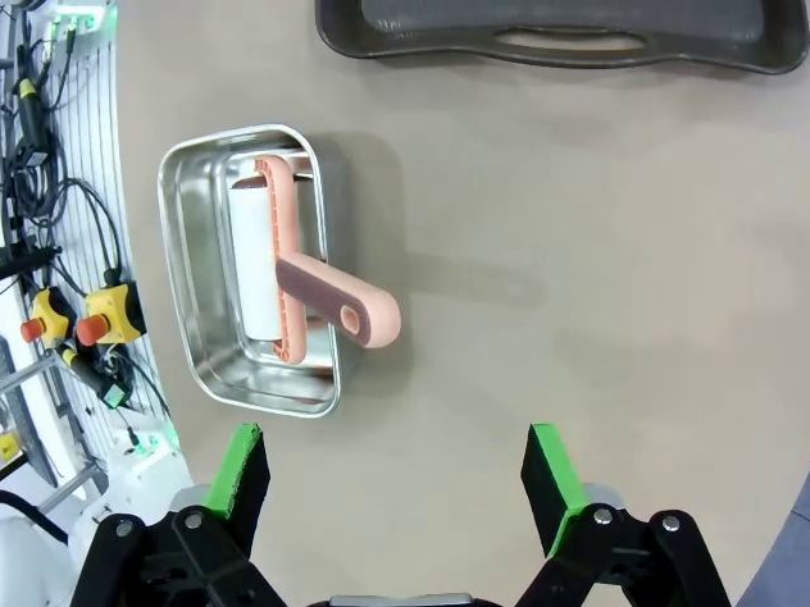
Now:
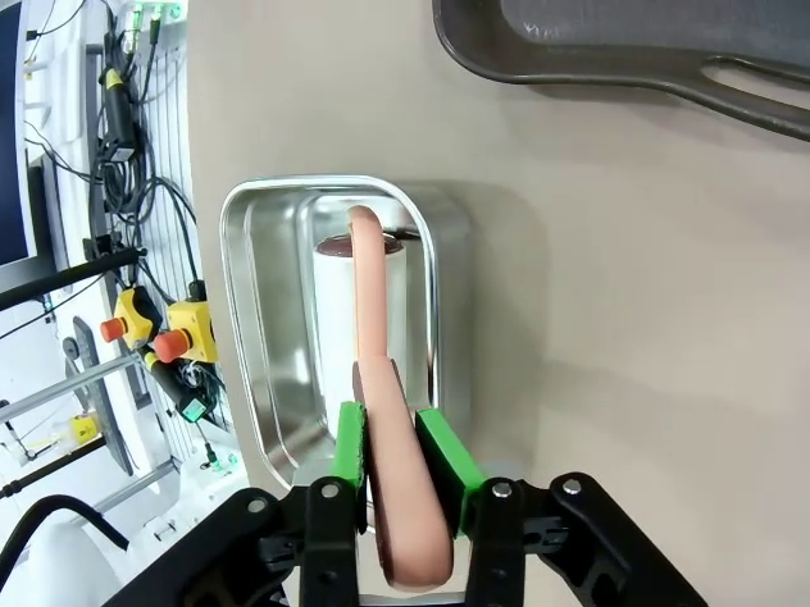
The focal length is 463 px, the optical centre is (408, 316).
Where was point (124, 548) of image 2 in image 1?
[65, 541]
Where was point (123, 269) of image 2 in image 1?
[36, 272]
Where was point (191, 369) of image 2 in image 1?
[108, 357]
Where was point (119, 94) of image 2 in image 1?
[33, 101]
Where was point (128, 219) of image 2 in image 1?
[41, 223]
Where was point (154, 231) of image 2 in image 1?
[67, 230]
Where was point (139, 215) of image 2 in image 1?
[51, 217]
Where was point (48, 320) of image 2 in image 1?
out of view
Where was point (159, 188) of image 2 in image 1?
[71, 189]
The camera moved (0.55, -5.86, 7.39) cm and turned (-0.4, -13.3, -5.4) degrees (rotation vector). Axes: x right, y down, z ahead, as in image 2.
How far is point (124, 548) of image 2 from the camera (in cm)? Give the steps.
In image 1: (65, 541)
Lens distortion: too large to triangulate
Depth by eye: about 55.4 cm
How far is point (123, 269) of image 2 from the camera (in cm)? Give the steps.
In image 1: (36, 272)
Lens distortion: too large to triangulate
Depth by eye: about 74.9 cm
